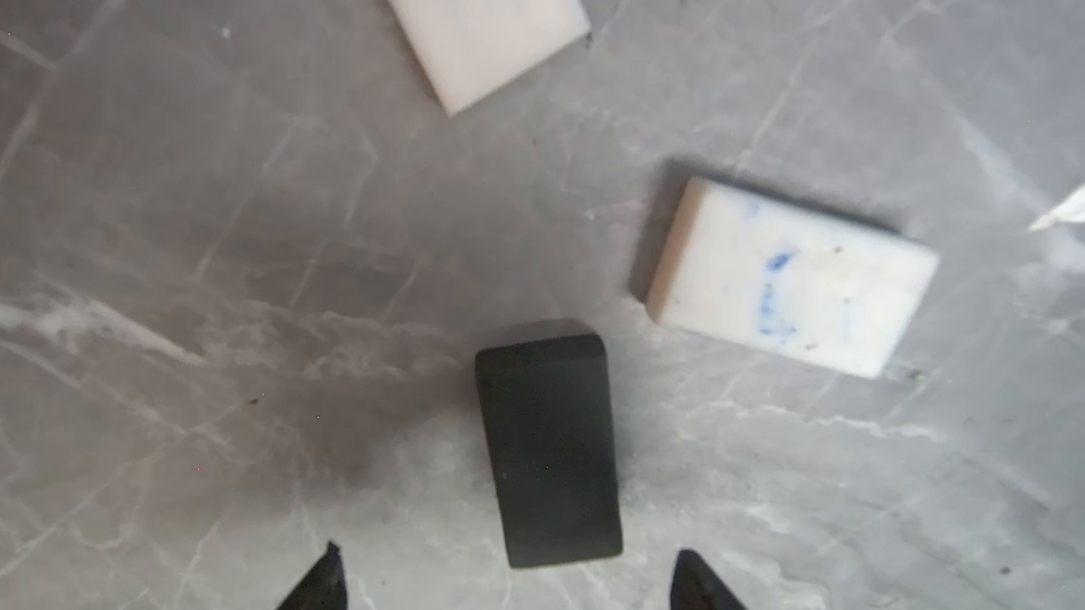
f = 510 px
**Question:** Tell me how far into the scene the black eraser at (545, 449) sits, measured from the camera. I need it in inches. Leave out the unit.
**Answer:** 3.9

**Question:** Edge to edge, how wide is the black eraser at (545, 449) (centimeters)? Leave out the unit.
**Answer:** 2.4

